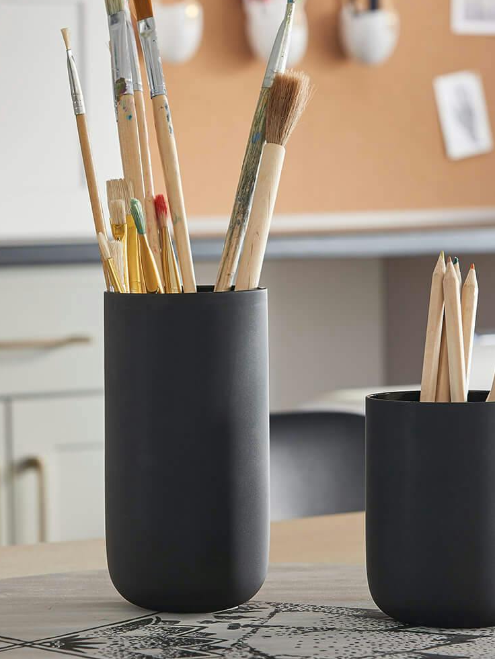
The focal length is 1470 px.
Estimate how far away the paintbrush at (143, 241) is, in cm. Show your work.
Opposite edges: (132, 198), (156, 293)
Real size across the line of sight ≈ 4.7 cm
Apparent size = √((156 - 132)² + (293 - 198)²) = 98 px
Depth = focal length · real size / apparent size = 1470 · 4.7 / 98 = 70.5 cm
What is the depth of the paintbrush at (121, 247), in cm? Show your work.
Opposite edges: (118, 192), (127, 291)
Real size across the line of sight ≈ 4.8 cm
Apparent size = √((127 - 118)² + (291 - 192)²) = 99 px
Depth = focal length · real size / apparent size = 1470 · 4.8 / 99 = 71.3 cm
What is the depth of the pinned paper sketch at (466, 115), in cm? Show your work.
Opposite edges: (455, 72), (473, 156)
Real size across the line of sight ≈ 19.0 cm
Apparent size = √((473 - 455)² + (156 - 72)²) = 86 px
Depth = focal length · real size / apparent size = 1470 · 19.0 / 86 = 324.8 cm
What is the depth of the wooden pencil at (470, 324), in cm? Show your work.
Opposite edges: (468, 269), (468, 389)
Real size across the line of sight ≈ 5.5 cm
Apparent size = 389 - 269 = 120 px
Depth = focal length · real size / apparent size = 1470 · 5.5 / 120 = 67.4 cm
